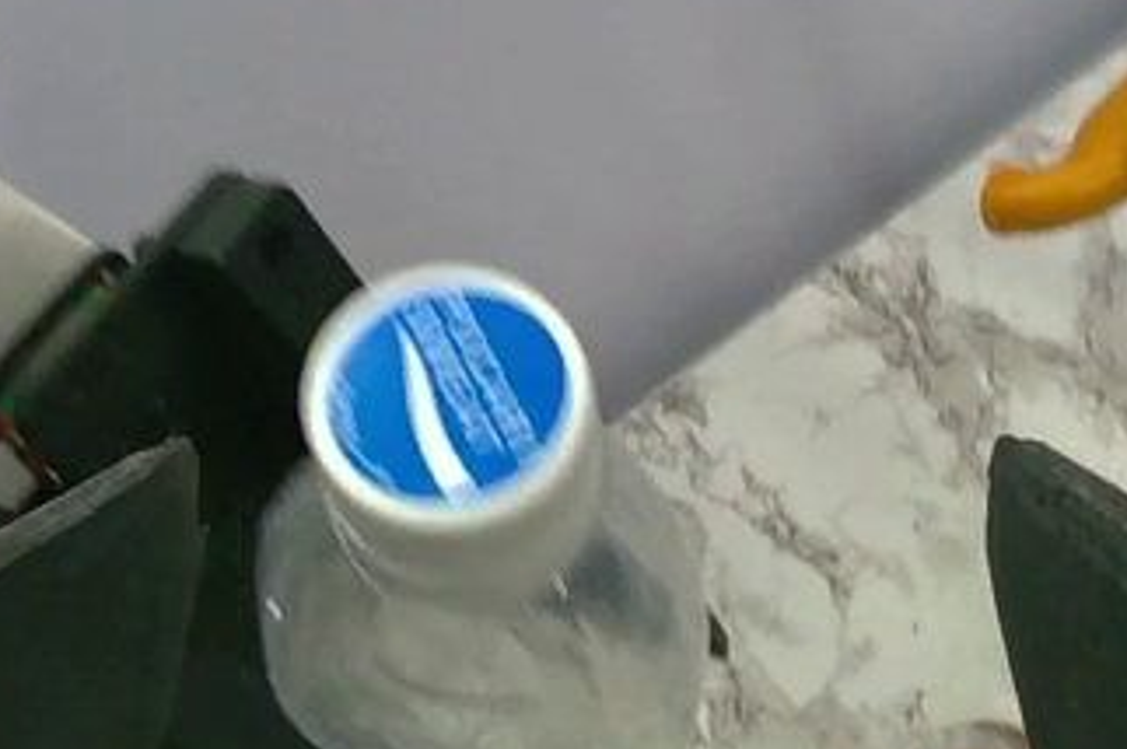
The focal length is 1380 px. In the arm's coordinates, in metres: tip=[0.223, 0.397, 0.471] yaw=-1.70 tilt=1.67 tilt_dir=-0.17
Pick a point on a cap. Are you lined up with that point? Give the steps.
Cap: at (446, 383)
Where the gripper would land, going straight down: (587, 476)
Error right in the image ~ -0.007 m
Error up in the image ~ 0.000 m
Image right, in the arm's axes = (cos(yaw), sin(yaw)) = (cos(-1.70), sin(-1.70)) = (-0.129, -0.992)
Image up, in the arm's axes = (-sin(yaw), cos(yaw)) = (0.992, -0.129)
Move = error right * image right + error up * image up = -0.007 * (-0.129, -0.992) + 0.000 * (0.992, -0.129) = (0.001, 0.007) m
Goal = tip + move = (0.223, 0.397) + (0.001, 0.007) = (0.224, 0.404) m
Distance to move = sqrt(0.001**2 + 0.007**2) = 0.007 m
Lined up (within 0.02 m)? 0.007 < 0.02, so yes
